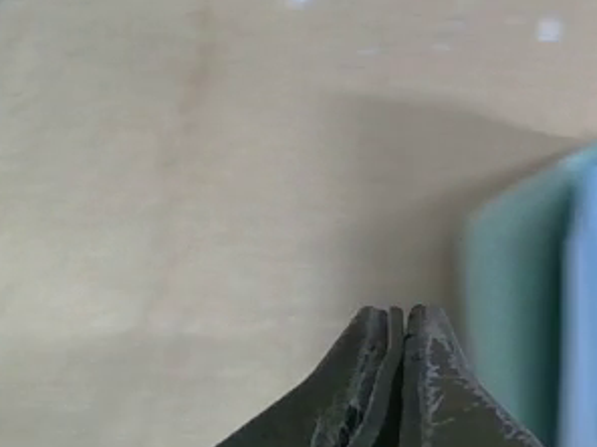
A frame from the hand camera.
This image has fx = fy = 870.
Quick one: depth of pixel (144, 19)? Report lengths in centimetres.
20.6 centimetres
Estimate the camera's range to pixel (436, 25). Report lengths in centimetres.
22.3 centimetres
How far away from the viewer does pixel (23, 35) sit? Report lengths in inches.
7.9 inches
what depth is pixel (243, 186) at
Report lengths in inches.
8.7 inches
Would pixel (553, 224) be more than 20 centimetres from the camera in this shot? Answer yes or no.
yes
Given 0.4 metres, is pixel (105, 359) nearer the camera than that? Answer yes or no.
yes
